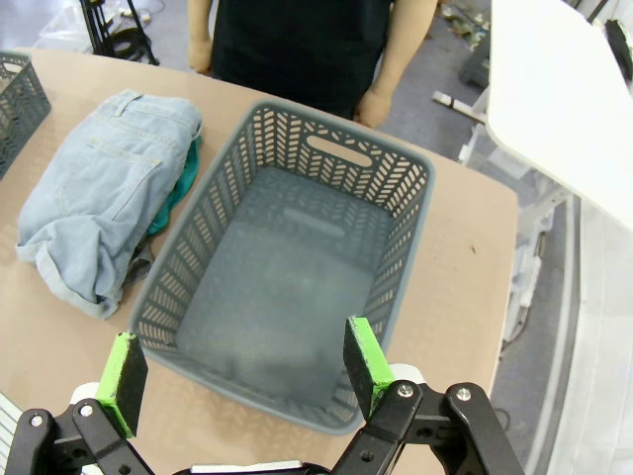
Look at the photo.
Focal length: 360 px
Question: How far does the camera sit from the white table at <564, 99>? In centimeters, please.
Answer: About 69.1 cm.

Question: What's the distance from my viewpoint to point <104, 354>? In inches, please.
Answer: About 14.8 in.

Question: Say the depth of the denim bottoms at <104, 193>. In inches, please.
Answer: About 15.2 in.

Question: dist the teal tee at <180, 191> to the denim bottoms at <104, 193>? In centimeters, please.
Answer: About 10.7 cm.

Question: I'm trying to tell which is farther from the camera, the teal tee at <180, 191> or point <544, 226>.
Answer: Point <544, 226>.

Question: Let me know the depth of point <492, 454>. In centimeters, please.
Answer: About 6.8 cm.

